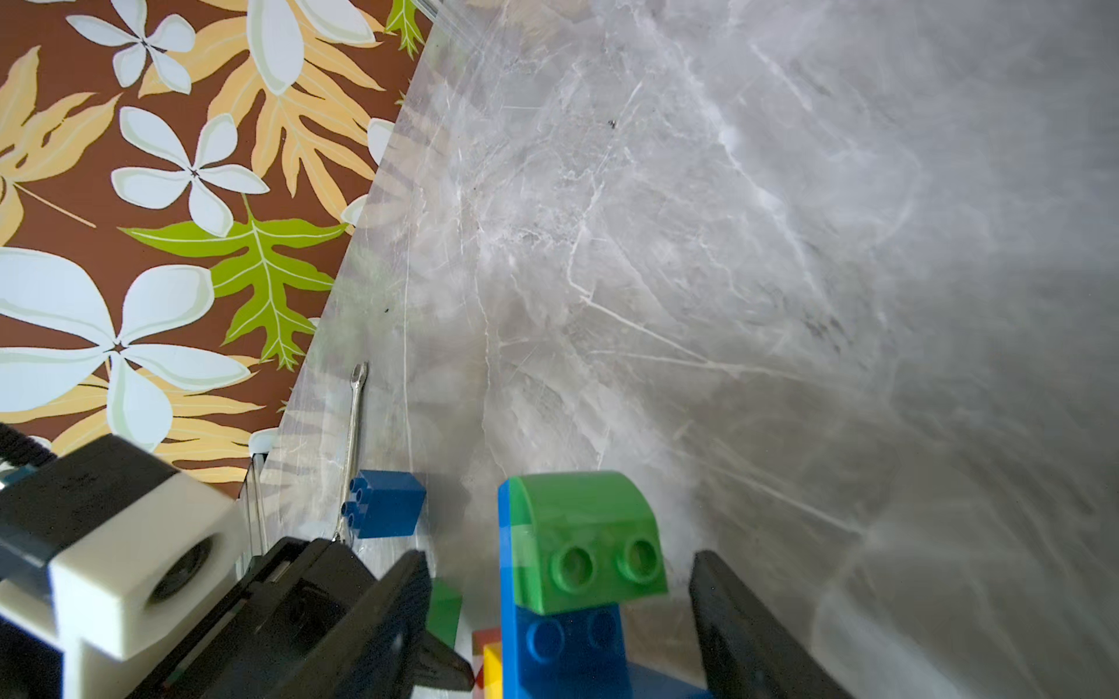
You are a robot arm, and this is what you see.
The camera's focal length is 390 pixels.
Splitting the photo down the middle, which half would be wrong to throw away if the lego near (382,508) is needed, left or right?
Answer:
Left
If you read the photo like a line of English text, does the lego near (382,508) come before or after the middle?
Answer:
Before
